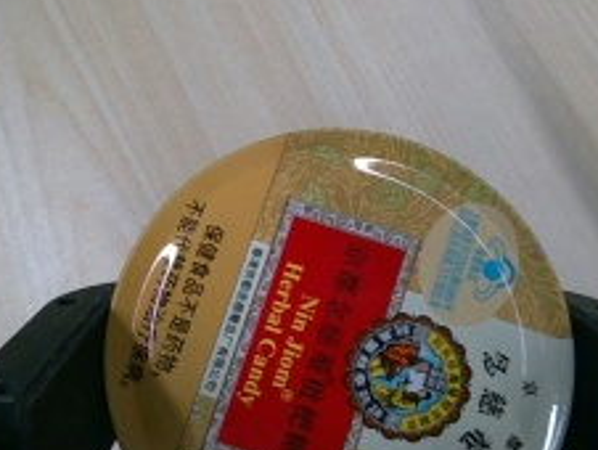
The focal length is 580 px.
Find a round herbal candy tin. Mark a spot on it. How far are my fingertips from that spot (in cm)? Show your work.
Where the fingertips would meet: pixel (314, 308), depth ≈ 11.2 cm
Round herbal candy tin: pixel (342, 350), depth ≈ 7.3 cm
Ahead = object depth - fingertip depth = 7.3 - 11.2 = -3.9 cm
Right of the fingertips ≈ 0.0 cm
Down from the fingertips ≈ 0.3 cm
Distance = √(ahead² + right² + down²) = √((-3.9)² + 0.0² + 0.3²) = 3.9 cm
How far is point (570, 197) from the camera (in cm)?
14.3
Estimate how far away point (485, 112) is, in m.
0.149
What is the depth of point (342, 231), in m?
0.075
